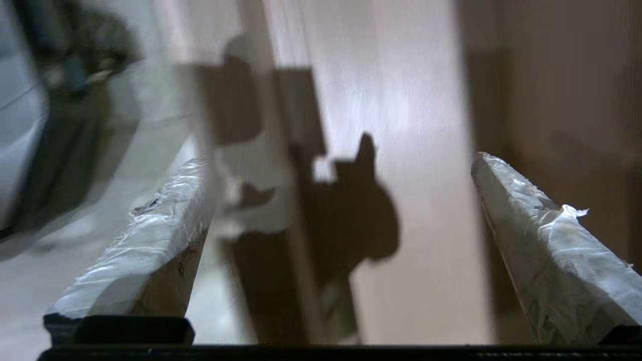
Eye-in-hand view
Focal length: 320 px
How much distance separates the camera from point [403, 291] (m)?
In this image, the depth of point [403, 291] is roughly 0.284m.

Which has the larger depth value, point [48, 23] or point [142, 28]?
Depth comparison of point [48, 23] and point [142, 28]: the farther is point [142, 28].

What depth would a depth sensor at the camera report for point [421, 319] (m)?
Point [421, 319] has a depth from the camera of 0.291m.

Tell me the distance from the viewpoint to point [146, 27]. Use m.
The camera is separated from point [146, 27] by 0.510m.

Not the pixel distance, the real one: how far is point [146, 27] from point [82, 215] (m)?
The direct distance between point [146, 27] and point [82, 215] works out to 0.343m.

